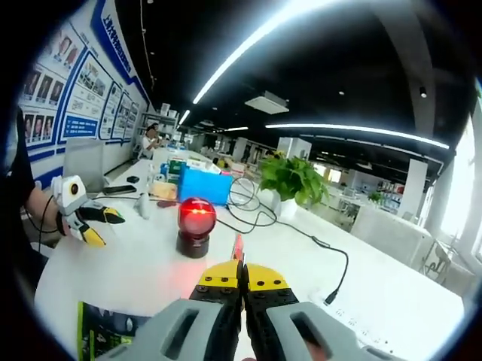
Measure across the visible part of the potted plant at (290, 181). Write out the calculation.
Actual span ≈ 24.0 cm
Edge pixels: (278, 158), (302, 204)
Span in the image = √((302 − 278)² + (204 − 158)²) = 52 px
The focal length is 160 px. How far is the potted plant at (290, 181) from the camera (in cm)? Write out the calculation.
Depth = focal length × actual span / span in the image = 160 × 24.0 / 52 = 73.8 cm
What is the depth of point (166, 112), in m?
4.440
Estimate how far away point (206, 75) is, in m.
3.065
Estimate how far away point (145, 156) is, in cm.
285.2
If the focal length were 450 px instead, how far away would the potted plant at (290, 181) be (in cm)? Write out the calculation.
Depth = focal length × actual span / span in the image = 450 × 24.0 / 52 = 207.7 cm
